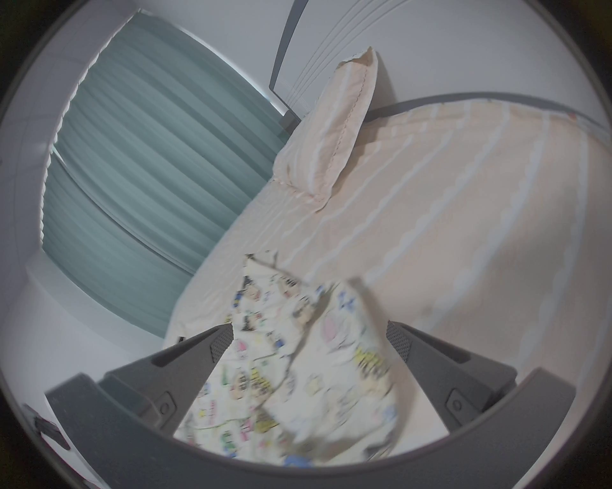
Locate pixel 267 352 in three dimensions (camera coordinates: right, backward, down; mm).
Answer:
(-53, -203, 151)

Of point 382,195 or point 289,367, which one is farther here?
point 382,195

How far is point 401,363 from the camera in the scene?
0.110m

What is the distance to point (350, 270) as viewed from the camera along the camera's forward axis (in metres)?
0.204

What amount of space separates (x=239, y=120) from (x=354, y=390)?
5.326ft

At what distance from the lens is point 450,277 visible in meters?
0.118

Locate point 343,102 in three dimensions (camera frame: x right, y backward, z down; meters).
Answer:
(0.089, -0.306, -0.334)

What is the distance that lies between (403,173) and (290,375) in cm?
33.1

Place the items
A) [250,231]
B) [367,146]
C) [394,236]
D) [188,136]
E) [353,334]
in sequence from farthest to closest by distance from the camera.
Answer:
[188,136] > [250,231] > [367,146] > [394,236] > [353,334]

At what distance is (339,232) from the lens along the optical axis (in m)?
0.261

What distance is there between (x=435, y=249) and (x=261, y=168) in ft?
4.819

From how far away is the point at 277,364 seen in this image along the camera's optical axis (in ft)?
0.591

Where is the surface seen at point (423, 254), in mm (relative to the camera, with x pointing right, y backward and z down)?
(122, -148, 10)

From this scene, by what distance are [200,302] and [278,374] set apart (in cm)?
65.1

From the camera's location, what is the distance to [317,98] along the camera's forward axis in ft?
1.913

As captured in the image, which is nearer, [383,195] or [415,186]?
[415,186]

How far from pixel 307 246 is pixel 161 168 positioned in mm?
1562

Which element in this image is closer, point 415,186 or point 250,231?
point 415,186

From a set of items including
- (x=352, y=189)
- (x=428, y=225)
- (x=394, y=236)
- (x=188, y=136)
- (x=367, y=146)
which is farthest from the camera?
(x=188, y=136)

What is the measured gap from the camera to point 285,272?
296 millimetres

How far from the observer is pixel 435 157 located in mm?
191

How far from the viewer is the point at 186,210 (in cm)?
126.8

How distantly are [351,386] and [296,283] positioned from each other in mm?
155
